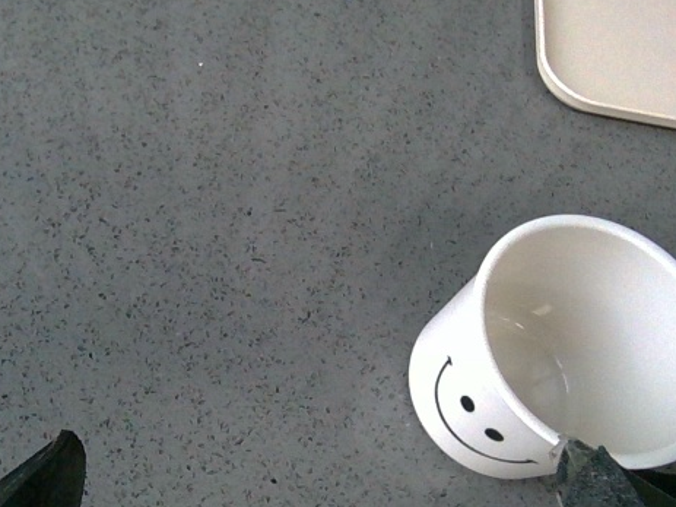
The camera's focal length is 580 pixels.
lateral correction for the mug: right
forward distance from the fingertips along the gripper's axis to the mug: 15.6 cm
